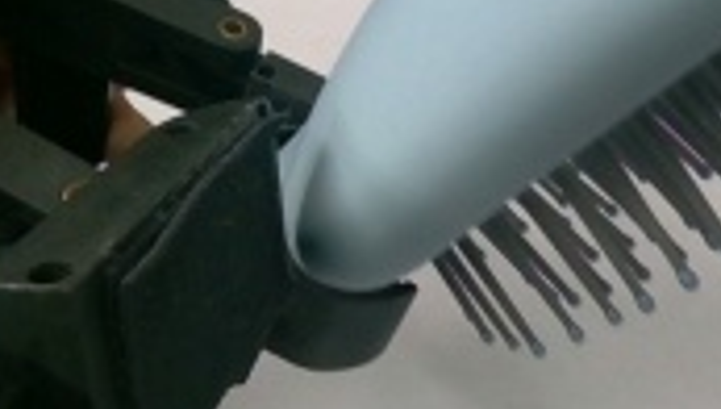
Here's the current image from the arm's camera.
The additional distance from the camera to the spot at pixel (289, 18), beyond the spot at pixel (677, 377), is 246 millimetres.
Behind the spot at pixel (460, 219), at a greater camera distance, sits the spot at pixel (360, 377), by 151 millimetres.
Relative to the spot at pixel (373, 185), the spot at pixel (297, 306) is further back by 42 millimetres.
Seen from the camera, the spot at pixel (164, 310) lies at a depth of 76 millimetres.
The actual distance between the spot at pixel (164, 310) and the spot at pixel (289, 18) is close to 374 millimetres.
